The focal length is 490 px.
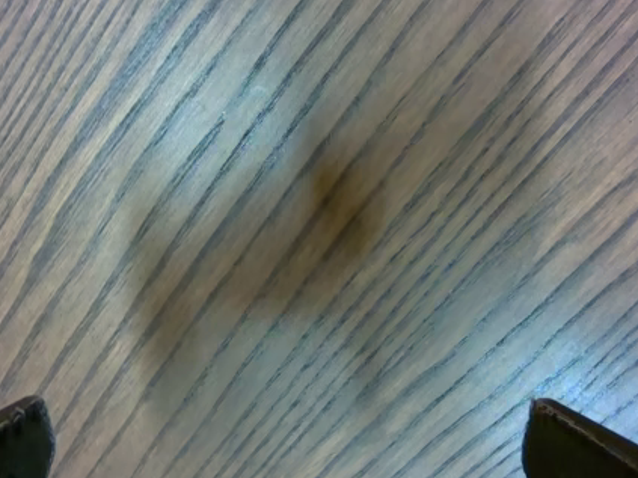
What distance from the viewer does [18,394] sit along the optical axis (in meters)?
0.162

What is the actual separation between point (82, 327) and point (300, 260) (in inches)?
3.02

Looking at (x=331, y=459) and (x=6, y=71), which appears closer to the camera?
(x=6, y=71)

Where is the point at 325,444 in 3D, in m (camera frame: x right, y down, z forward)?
(0.002, 0.069, 0.164)

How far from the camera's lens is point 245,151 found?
0.479ft

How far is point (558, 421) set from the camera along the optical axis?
8.6 centimetres

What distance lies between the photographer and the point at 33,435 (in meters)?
0.085

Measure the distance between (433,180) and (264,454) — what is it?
0.107m

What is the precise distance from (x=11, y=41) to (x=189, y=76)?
0.055 m

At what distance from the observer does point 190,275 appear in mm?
153

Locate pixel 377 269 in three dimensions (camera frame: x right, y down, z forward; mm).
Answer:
(18, 9, 153)

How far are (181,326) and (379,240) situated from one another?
0.069 meters

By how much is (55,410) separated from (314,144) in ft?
0.418

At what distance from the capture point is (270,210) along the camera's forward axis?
0.490 ft

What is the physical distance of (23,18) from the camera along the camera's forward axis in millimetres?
139

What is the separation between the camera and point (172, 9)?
0.455 ft

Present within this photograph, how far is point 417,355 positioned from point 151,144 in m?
0.106

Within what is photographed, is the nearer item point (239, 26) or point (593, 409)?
point (239, 26)

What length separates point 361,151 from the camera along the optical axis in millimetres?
146

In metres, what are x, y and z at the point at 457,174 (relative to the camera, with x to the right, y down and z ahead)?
(0.041, -0.019, 0.147)
